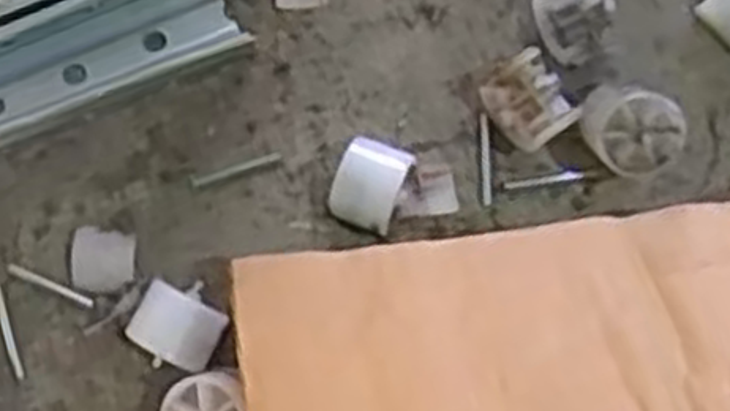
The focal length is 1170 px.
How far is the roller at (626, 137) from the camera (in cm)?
46.3
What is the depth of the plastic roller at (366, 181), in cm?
46.9
